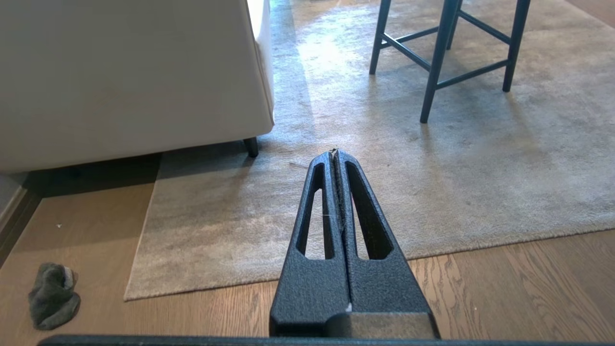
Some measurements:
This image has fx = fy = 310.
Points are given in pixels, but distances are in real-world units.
Pixel (456, 79) and pixel (193, 233) sit about 981 mm from each other.
Pixel (130, 244) and pixel (352, 114) sit about 860 mm from each other.
Pixel (143, 94) and pixel (375, 171) sit about 693 mm from each other.
The camera is separated from pixel (143, 94) by 780 mm.
